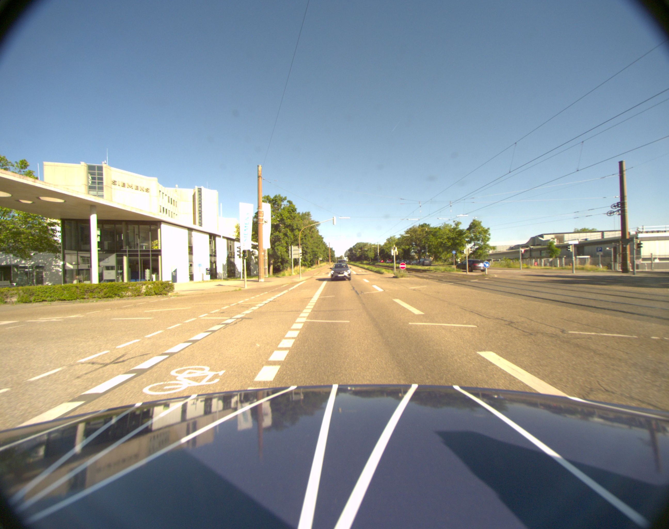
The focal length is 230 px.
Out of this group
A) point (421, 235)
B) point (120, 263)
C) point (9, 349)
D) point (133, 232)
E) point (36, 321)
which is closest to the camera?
point (9, 349)

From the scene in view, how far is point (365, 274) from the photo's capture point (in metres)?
30.3

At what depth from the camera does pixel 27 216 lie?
80.1 ft

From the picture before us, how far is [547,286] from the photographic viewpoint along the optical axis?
13.8 m

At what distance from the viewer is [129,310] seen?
10.2m

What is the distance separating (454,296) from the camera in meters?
11.0

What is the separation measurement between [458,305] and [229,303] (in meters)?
9.87

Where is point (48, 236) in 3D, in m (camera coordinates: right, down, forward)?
(-35.29, -3.75, 28.83)

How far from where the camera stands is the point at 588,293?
10977 millimetres

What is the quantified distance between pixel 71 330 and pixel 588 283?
2596 cm

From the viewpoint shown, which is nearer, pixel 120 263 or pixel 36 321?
pixel 36 321

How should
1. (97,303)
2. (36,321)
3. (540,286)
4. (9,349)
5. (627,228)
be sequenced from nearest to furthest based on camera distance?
(9,349), (36,321), (97,303), (540,286), (627,228)

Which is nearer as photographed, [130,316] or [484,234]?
[130,316]

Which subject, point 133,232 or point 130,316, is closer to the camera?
point 130,316

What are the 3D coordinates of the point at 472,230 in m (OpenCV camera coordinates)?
(30.37, -8.08, 52.31)

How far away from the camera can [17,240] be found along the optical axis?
26.8m

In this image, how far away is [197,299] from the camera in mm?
13235

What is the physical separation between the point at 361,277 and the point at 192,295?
1670cm

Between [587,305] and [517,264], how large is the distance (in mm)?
36422

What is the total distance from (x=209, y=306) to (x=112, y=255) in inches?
1064

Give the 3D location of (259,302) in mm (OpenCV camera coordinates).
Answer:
(-3608, 1669, 11090)

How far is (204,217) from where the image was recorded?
77.7 metres

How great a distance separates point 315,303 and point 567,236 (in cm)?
8356
